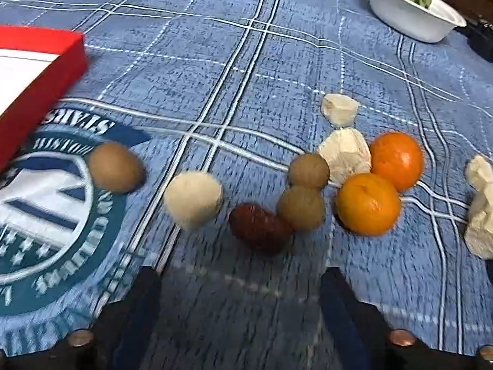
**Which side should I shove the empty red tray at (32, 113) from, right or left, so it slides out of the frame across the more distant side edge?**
left

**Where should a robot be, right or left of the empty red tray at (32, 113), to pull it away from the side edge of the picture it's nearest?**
right

